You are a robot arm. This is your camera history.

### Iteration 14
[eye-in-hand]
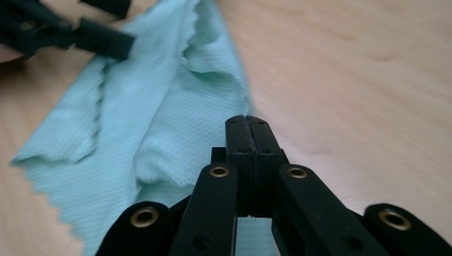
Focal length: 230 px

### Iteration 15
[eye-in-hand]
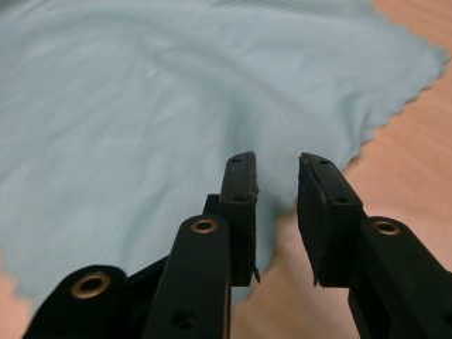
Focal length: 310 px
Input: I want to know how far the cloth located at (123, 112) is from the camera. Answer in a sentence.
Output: Looking through the camera, the cloth located at (123, 112) is about 16.9 centimeters away.
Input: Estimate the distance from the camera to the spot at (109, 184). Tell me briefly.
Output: The spot at (109, 184) is at a depth of 14.9 centimeters.
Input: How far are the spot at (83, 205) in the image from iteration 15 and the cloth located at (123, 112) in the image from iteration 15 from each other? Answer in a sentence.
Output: Between the spot at (83, 205) in the image from iteration 15 and the cloth located at (123, 112) in the image from iteration 15, the distance is 5.4 centimeters.
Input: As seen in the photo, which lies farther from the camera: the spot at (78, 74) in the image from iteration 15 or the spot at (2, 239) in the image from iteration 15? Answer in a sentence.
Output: Of the spot at (78, 74) in the image from iteration 15 and the spot at (2, 239) in the image from iteration 15, the one farther from the camera is the spot at (78, 74) in the image from iteration 15.
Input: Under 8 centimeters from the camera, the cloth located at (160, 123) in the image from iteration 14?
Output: No.
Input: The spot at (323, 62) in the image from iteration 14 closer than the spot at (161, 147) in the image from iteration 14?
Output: No.
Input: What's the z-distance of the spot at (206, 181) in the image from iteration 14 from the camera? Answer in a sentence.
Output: The spot at (206, 181) in the image from iteration 14 appears at a camera distance of 6.8 centimeters.
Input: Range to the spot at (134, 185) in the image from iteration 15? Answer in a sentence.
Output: The camera sees the spot at (134, 185) in the image from iteration 15 at a depth of 14.7 centimeters.
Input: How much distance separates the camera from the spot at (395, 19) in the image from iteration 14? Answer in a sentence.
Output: Relative to the camera, the spot at (395, 19) in the image from iteration 14 sits at a depth of 19.8 centimeters.
